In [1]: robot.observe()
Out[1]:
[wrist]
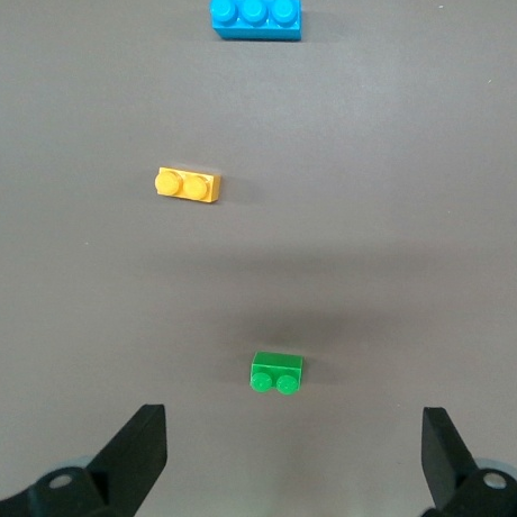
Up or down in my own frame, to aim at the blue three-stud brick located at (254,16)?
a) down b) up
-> b
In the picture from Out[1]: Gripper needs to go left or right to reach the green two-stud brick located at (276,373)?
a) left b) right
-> a
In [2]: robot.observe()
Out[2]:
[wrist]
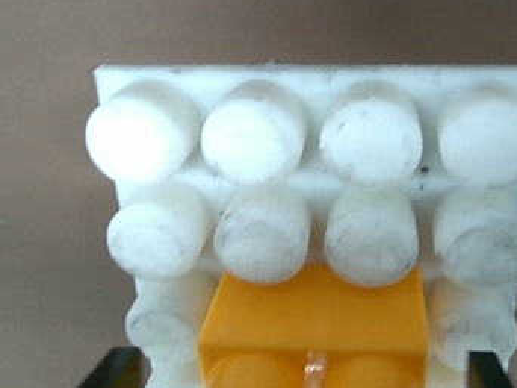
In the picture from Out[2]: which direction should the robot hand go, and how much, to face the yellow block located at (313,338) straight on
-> right: 0.003 meters, up: 0.012 meters
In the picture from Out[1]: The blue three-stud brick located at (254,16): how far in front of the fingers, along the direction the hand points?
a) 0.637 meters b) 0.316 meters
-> b
